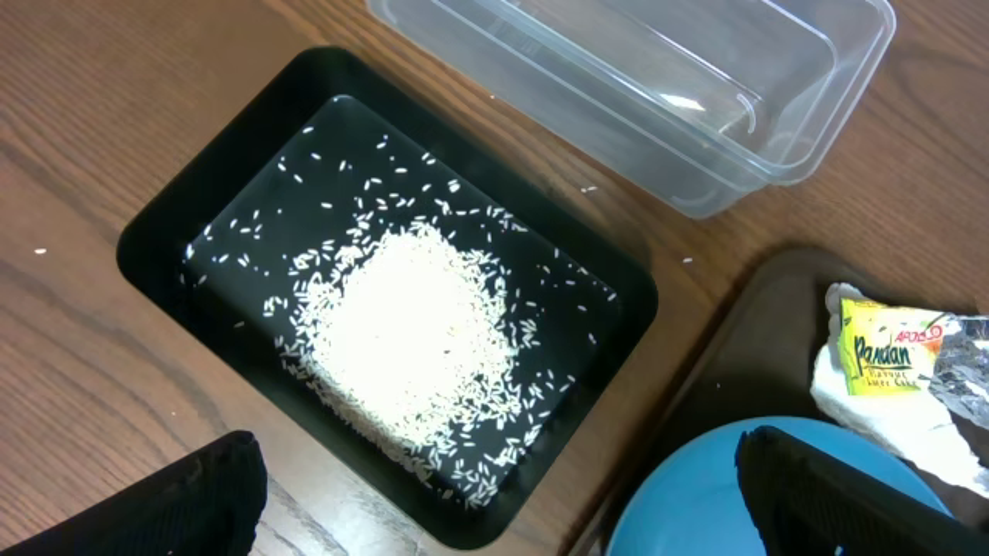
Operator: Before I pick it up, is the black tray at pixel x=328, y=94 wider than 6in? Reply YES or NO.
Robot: YES.
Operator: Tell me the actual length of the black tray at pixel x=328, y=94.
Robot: About 10.9in.
